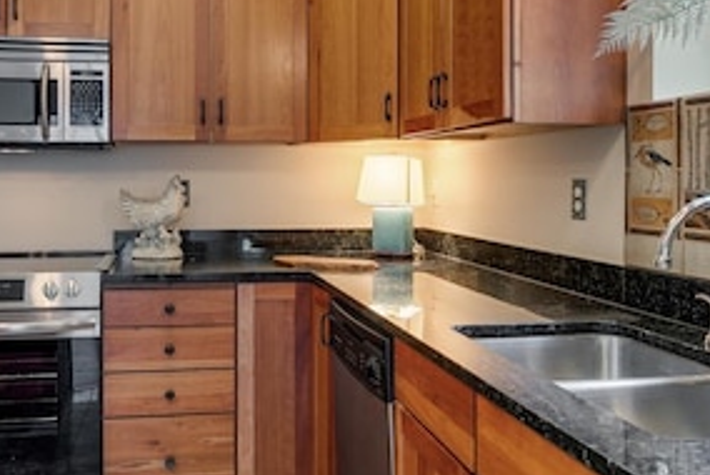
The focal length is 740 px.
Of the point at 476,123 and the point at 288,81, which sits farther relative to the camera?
the point at 288,81

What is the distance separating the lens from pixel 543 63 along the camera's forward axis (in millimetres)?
1810

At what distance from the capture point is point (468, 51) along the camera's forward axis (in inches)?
78.4

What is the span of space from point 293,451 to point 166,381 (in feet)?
1.65

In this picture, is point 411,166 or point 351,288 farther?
point 411,166

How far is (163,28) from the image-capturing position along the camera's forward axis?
2578 millimetres

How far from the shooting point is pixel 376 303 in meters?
1.96

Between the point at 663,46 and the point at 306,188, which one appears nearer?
the point at 663,46

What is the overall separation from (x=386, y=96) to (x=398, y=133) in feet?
0.47

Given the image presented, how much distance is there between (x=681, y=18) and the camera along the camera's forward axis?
166 cm

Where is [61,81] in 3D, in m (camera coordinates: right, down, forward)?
(-1.04, -0.55, 2.45)

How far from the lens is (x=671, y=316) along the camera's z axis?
178 centimetres

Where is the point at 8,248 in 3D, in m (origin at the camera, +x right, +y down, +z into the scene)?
(-1.39, 0.05, 2.80)

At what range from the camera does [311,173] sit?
3100 mm

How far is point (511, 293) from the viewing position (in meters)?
2.12

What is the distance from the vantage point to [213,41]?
263 cm

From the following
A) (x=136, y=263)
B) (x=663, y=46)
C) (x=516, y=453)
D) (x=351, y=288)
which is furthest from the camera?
(x=136, y=263)

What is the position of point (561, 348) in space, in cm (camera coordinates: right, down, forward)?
(44, 24, 172)

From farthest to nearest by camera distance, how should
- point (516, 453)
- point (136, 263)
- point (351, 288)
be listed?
point (136, 263) > point (351, 288) > point (516, 453)

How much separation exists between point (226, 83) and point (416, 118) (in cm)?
74

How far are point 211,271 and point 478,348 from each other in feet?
4.14

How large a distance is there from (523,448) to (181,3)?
2.04 metres

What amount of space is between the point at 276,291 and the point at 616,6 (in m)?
1.36
